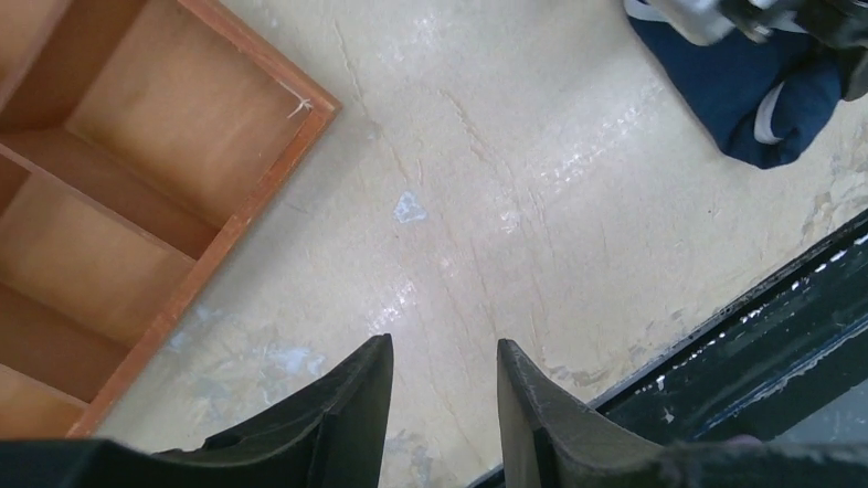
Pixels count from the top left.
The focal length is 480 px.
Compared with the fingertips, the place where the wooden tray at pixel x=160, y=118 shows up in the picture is higher.
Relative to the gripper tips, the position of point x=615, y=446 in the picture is lower.
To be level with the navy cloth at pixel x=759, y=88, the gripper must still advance 16 cm.
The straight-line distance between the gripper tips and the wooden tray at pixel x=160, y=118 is 18 cm.
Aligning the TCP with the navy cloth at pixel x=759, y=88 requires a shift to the right.
